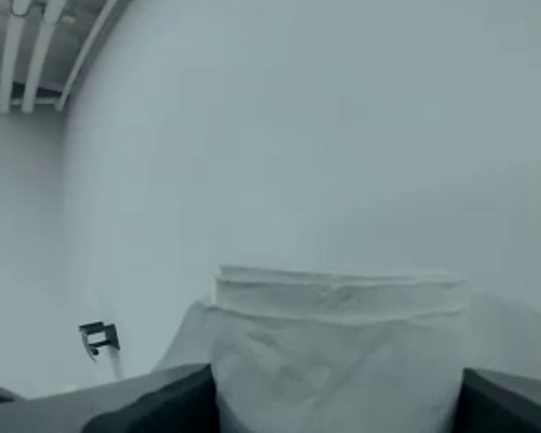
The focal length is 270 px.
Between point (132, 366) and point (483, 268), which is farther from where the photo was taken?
point (132, 366)

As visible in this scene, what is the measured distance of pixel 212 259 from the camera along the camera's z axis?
503mm

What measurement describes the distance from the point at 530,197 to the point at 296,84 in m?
0.34

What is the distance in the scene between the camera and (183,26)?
68.9cm

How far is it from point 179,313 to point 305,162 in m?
0.43

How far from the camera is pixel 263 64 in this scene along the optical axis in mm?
450

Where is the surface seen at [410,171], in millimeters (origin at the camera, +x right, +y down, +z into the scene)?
(152, -52, 276)

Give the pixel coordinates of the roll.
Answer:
[336, 417]

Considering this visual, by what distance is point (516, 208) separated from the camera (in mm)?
199

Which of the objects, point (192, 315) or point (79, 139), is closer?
point (192, 315)

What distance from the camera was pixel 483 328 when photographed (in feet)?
0.51

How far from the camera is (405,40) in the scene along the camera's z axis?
285mm

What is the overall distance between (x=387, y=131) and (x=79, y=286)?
4.950 ft

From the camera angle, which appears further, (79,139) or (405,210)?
(79,139)

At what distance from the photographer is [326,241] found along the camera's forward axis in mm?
343

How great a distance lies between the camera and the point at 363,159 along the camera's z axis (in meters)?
0.32

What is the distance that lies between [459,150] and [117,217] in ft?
3.03

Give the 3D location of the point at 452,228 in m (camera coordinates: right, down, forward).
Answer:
(0.184, 0.010, 0.241)
